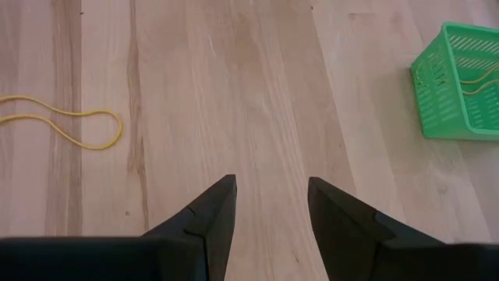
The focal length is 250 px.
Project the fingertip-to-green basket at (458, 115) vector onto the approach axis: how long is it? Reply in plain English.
12.4 cm more.

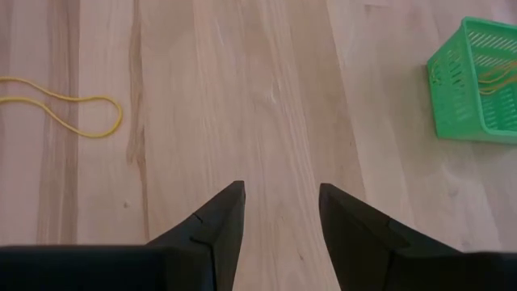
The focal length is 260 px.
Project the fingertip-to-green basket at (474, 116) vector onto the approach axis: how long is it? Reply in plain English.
12.4 cm more.

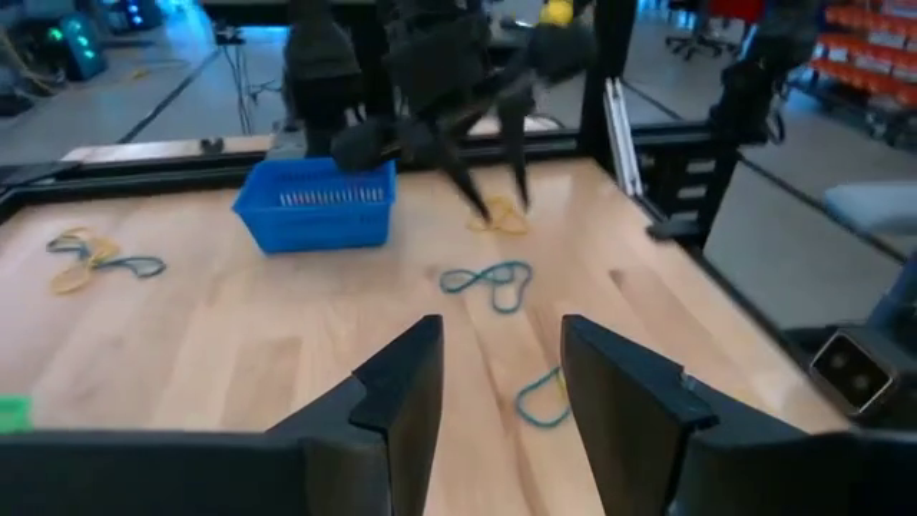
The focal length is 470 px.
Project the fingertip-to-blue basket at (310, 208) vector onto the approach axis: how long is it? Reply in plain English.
33.1 cm more.

